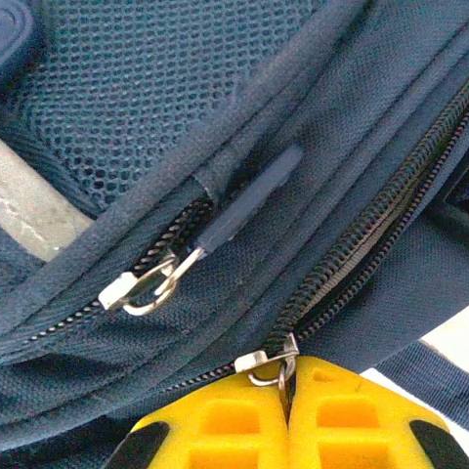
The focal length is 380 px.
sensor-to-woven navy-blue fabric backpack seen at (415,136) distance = 9.1 cm
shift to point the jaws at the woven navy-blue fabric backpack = 3.0 cm right, then 5.4 cm up
